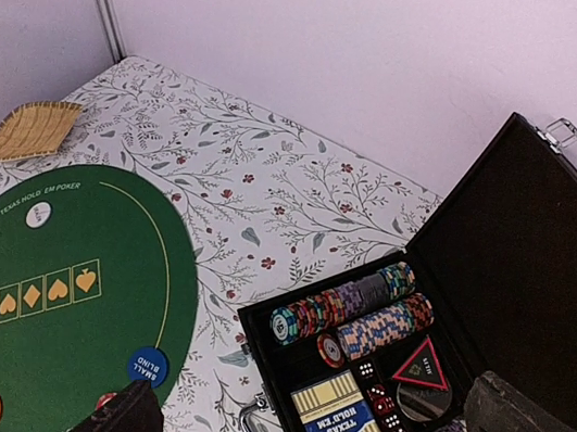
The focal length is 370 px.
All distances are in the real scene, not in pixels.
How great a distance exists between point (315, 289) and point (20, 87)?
0.75m

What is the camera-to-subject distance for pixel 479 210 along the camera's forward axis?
0.33m

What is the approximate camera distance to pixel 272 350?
1.214 ft

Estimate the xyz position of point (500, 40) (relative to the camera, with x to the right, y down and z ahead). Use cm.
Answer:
(21.6, -18.1, 30.9)

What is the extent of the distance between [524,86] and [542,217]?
153 millimetres

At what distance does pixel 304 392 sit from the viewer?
33.7cm

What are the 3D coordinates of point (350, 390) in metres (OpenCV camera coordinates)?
(0.059, 0.172, 0.335)

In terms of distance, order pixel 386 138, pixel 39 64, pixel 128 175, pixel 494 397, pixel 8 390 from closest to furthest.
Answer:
pixel 494 397
pixel 8 390
pixel 386 138
pixel 128 175
pixel 39 64

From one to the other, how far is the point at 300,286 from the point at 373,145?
0.24 m

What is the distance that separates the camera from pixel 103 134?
604 millimetres

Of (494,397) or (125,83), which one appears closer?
(494,397)

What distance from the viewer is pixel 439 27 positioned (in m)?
0.34

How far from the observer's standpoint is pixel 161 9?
0.61 meters

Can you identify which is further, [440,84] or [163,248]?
[163,248]

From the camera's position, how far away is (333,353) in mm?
357

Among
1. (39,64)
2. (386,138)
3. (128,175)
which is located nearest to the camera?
(386,138)

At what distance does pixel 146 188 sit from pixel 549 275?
20.41 inches

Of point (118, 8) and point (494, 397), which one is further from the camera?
point (118, 8)

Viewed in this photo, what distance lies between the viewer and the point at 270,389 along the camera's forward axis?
1.085ft

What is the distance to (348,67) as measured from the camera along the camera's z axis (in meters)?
0.46

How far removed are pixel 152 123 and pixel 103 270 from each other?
292 mm

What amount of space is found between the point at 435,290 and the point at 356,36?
31.9 cm

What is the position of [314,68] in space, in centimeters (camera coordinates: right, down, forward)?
(3.6, -21.0, 50.1)
